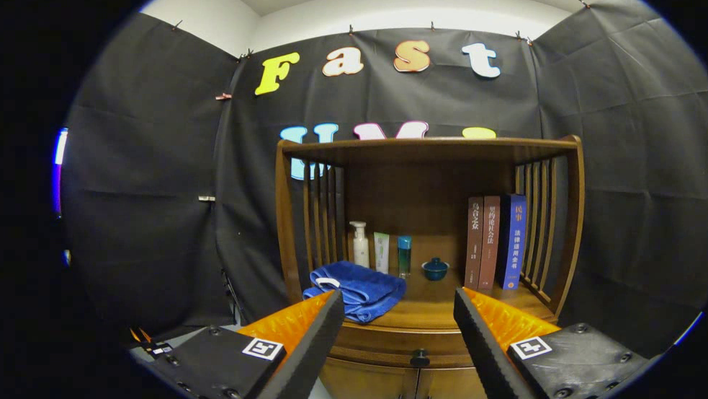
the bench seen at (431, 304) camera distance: 44.6 centimetres
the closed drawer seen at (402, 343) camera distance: 35.4 centimetres
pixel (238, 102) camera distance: 121.4 centimetres
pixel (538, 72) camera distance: 81.4 centimetres
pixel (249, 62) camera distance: 122.5 centimetres
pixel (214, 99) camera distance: 112.3 centimetres
